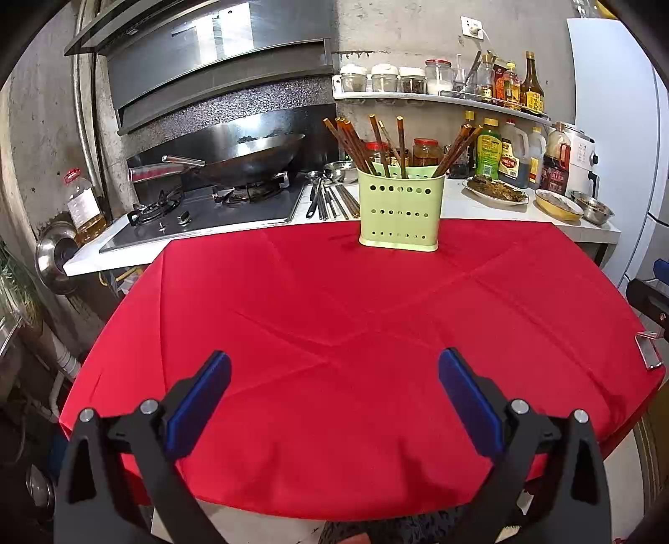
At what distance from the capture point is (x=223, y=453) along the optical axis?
18.8 cm

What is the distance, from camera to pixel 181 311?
1.142 feet

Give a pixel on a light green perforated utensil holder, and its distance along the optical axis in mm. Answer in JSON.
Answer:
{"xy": [399, 211], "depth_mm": 399}

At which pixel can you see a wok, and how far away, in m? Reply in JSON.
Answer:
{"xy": [251, 159], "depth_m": 0.540}

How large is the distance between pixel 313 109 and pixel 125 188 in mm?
951

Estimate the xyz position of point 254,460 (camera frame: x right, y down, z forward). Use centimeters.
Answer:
(-7.2, 16.1, 18.5)

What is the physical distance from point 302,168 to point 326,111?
0.753 ft

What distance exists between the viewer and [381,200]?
1.288ft

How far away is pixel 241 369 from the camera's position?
0.879 feet

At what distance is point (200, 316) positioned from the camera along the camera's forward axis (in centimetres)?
34.0

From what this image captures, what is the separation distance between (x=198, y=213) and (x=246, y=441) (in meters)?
0.66

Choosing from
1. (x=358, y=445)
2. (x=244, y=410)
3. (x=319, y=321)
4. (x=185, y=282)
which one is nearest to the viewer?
(x=358, y=445)

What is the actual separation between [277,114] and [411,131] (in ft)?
1.55

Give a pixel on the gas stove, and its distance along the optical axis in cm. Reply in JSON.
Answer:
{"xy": [209, 209], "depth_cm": 67.3}

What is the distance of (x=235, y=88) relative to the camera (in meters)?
0.65

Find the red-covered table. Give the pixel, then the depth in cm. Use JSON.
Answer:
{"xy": [335, 335], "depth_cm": 30.0}

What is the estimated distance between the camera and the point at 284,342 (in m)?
0.29

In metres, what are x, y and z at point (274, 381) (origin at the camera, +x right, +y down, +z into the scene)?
(-0.063, 0.105, 0.255)

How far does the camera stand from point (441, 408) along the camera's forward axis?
213 mm

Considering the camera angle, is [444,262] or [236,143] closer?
[444,262]

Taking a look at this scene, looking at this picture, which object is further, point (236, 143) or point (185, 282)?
point (236, 143)
